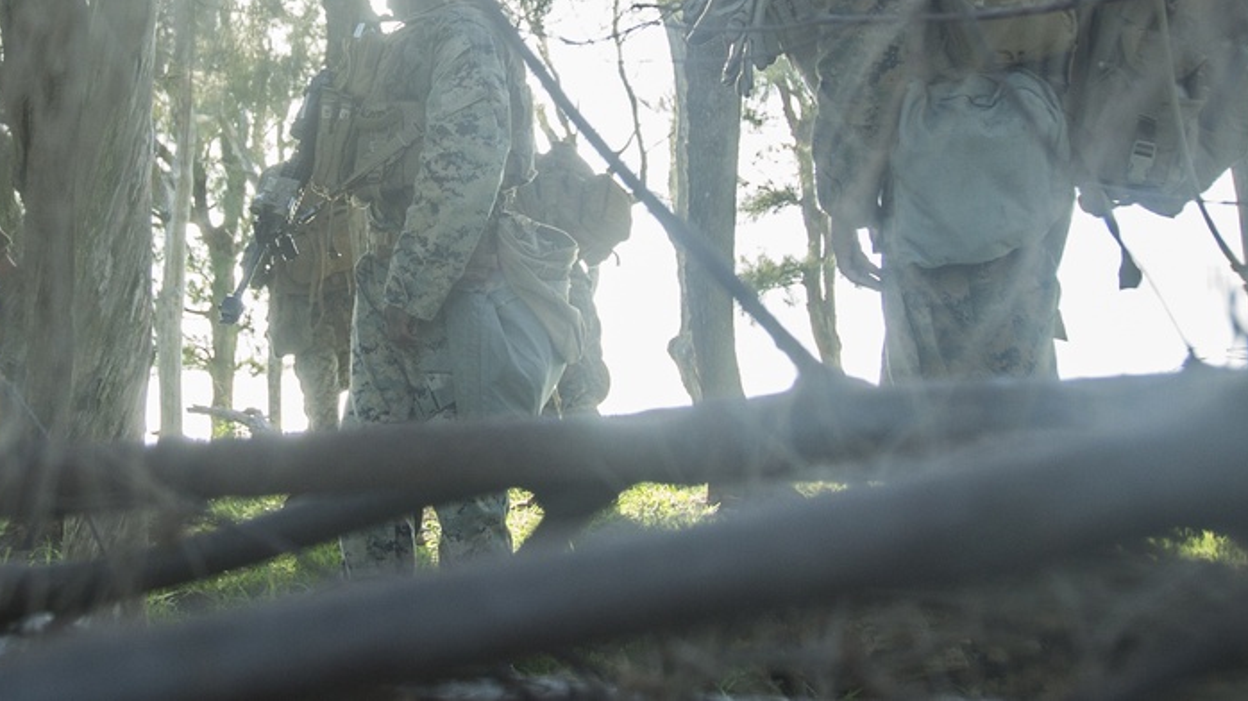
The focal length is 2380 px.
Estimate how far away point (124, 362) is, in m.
5.413
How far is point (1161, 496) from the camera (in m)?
2.205
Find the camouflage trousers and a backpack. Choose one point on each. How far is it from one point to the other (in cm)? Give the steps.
Camouflage trousers: pixel (442, 390), depth ≈ 456.7 cm
Backpack: pixel (1159, 40), depth ≈ 367.7 cm
Offset in the image plane ≈ 135.9 cm
Depth offset = 456.7 - 367.7 = 89.0 cm
Straight-line distance = √(offset in the image plane² + depth offset²) = √(135.9² + 89.0²) = 162.4 cm
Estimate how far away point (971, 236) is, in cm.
388.5
